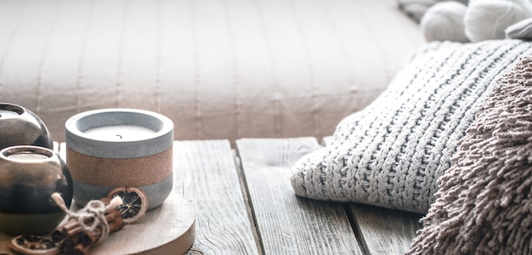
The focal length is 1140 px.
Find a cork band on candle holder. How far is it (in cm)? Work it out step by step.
Location: (120, 169)
Endpoints: (69, 168), (172, 170)
Apparent size = sqrt((172 - 69)^2 + (170 - 168)^2) = 103 px
Actual size ≈ 9.6 cm
Distance = focal length * actual size / apparent size = 1140 * 9.6 / 103 = 106.3 cm
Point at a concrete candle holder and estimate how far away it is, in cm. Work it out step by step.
Location: (120, 153)
Endpoints: (66, 148), (172, 158)
Apparent size = sqrt((172 - 66)^2 + (158 - 148)^2) = 106 px
Actual size ≈ 9.9 cm
Distance = focal length * actual size / apparent size = 1140 * 9.9 / 106 = 106.5 cm
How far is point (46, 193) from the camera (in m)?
1.000
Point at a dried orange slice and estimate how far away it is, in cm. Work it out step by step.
Location: (130, 203)
Endpoints: (118, 187), (142, 217)
Apparent size = sqrt((142 - 118)^2 + (217 - 187)^2) = 38 px
Actual size ≈ 3.6 cm
Distance = focal length * actual size / apparent size = 1140 * 3.6 / 38 = 108.0 cm
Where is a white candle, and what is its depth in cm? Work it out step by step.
Location: (120, 133)
Endpoints: (84, 133), (155, 133)
Apparent size = 155 - 84 = 71 px
Actual size ≈ 6.8 cm
Distance = focal length * actual size / apparent size = 1140 * 6.8 / 71 = 109.2 cm
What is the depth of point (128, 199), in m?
1.062
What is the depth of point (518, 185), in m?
0.977
